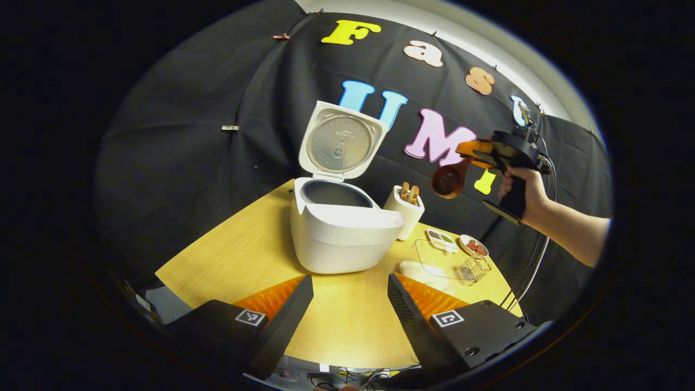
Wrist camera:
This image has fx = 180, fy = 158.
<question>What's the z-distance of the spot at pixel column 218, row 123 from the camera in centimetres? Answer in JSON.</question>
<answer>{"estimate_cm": 56.2}</answer>
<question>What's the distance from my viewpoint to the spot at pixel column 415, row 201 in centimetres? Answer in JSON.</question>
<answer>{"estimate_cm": 59.6}</answer>
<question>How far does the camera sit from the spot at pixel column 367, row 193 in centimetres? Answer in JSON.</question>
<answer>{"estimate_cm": 90.2}</answer>
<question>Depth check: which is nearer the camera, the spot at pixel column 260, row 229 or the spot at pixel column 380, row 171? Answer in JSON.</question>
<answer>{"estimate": "spot at pixel column 260, row 229"}</answer>
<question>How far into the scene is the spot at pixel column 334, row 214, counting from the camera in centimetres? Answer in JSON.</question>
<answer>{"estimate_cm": 28.9}</answer>
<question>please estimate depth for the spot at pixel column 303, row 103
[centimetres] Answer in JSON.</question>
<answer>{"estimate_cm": 70.2}</answer>
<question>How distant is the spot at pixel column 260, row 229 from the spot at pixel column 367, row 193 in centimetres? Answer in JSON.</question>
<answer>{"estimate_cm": 59.5}</answer>
